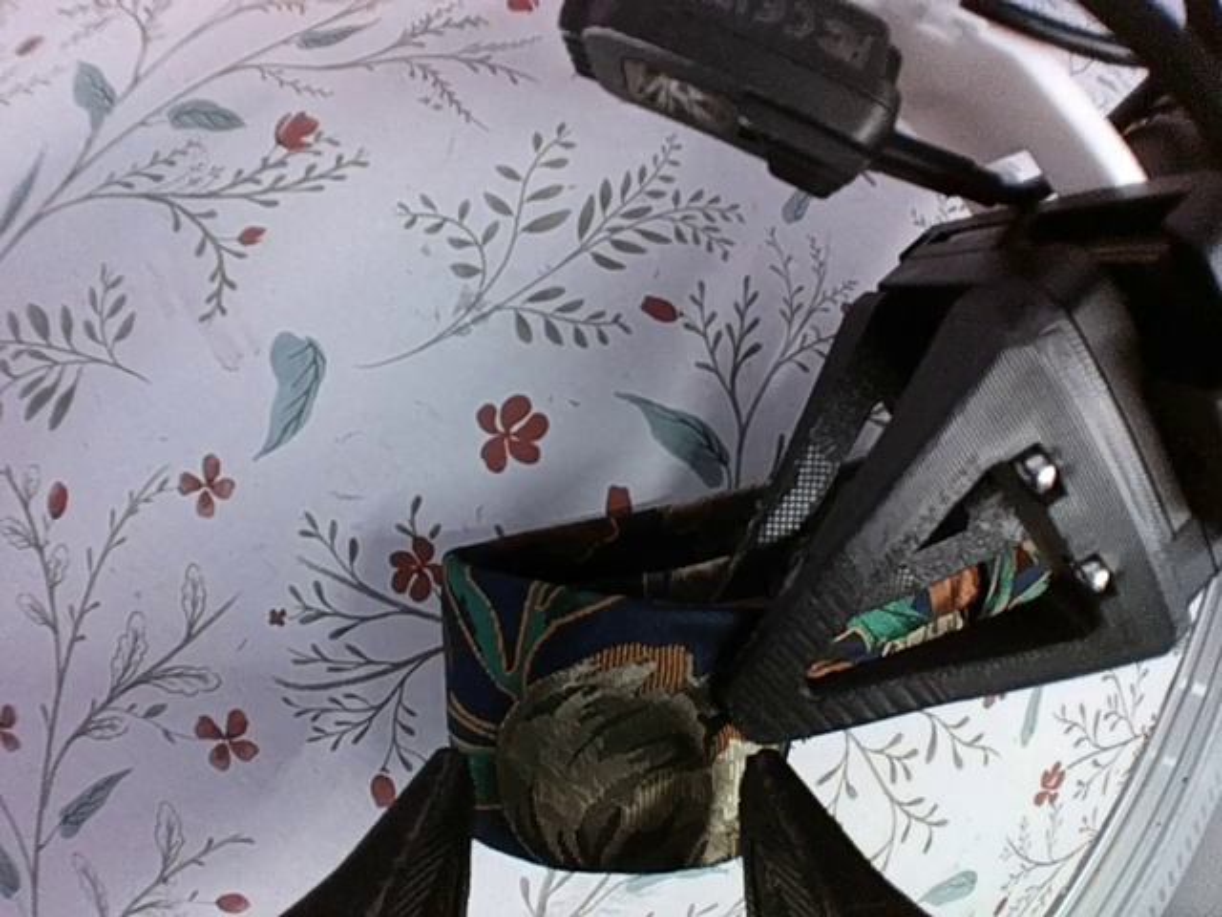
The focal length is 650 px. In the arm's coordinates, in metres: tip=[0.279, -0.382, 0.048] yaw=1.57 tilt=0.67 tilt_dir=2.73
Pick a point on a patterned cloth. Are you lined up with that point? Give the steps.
Patterned cloth: pixel (592, 635)
Going straight down, the gripper lands at: (607, 778)
Offset right in the picture: about -0.003 m
Offset up in the picture: about 0.024 m
Picture right, in the arm's axes = (cos(yaw), sin(yaw)) = (cos(1.57), sin(1.57)) = (0.001, 1.000)
Picture up, in the arm's axes = (-sin(yaw), cos(yaw)) = (-1.000, 0.001)
Move = offset right * picture right + offset up * picture up = -0.003 * (0.001, 1.000) + 0.024 * (-1.000, 0.001) = (-0.024, -0.003) m
New position = tip + move = (0.279, -0.382) + (-0.024, -0.003) = (0.255, -0.385) m
Length of the move = sqrt((-0.024)^2 + (-0.003)^2) = 0.024 m
Lined up (within 0.02 m)? 0.024 >= 0.02, so no
